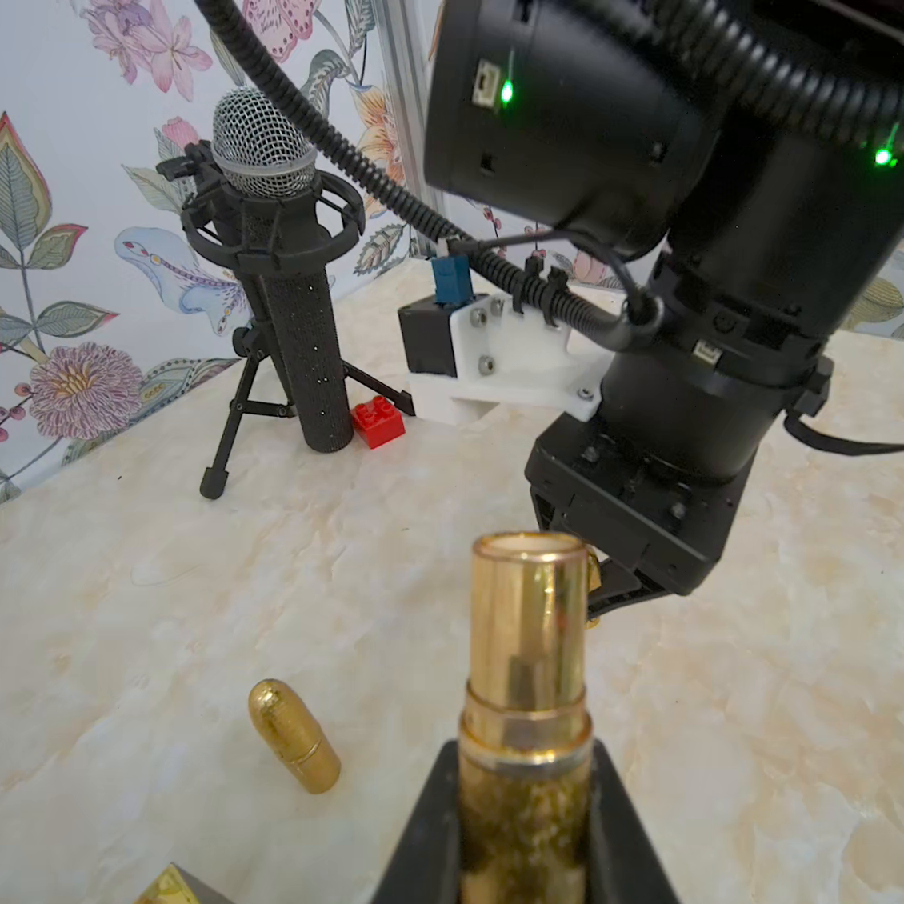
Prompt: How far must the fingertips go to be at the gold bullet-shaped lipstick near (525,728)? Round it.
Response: about 3 cm

